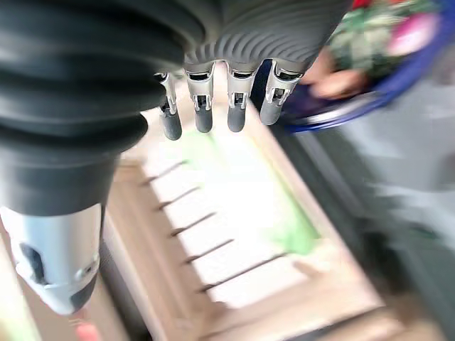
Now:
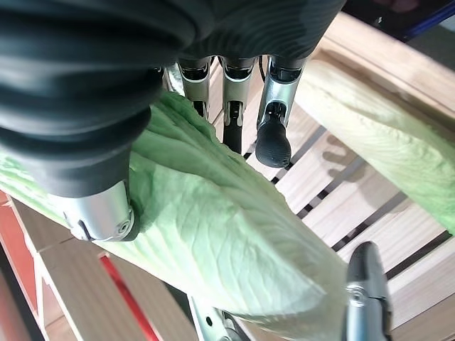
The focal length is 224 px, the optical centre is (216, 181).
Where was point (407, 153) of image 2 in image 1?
[280, 207]
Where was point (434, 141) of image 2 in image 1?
[295, 205]
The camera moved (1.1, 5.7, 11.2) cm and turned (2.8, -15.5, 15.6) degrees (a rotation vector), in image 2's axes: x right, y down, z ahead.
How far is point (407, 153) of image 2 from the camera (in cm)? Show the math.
In image 1: (280, 207)
Lens distortion: small
Without the rotation = (280, 207) rotated by (-2.8, 15.5, -15.6) degrees = (360, 193)
Parallax in x = 360 - 407 = -47 px
Pixels from centre = 360 - 216 = 144 px
Depth = (focal length · move right - pixels from centre · move ahead) / parallax = (224 · 1.1 - 144 · 11.2) / (-47) = (246.4 - 1612.8) / (-47) = -1366.4 / (-47) = 29.1 cm
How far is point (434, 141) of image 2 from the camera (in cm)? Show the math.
In image 1: (295, 205)
Lens distortion: small
Without the rotation = (295, 205) rotated by (-2.8, 15.5, -15.6) degrees = (378, 186)
Parallax in x = 378 - 434 = -56 px
Pixels from centre = 378 - 216 = 162 px
Depth = (focal length · move right - pixels from centre · move ahead) / parallax = (224 · 1.1 - 162 · 11.2) / (-56) = (246.4 - 1814.4) / (-56) = -1568 / (-56) = 28.0 cm
